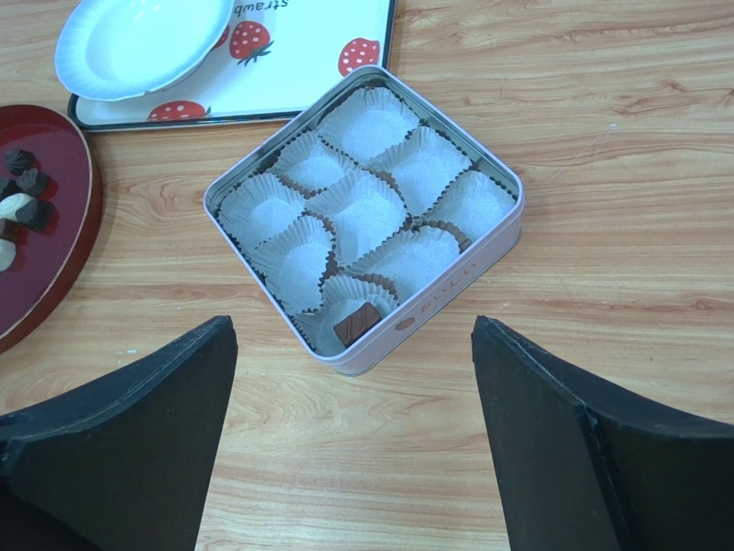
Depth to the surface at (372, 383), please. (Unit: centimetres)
36.2 cm.

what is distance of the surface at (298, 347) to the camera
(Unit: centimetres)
38.4 cm.

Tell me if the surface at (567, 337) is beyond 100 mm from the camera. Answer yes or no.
Yes.

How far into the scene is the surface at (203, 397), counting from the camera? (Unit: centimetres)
12.1 cm.

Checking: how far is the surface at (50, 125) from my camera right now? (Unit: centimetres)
52.9 cm.

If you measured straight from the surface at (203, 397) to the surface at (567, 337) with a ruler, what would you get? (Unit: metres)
0.287 m.

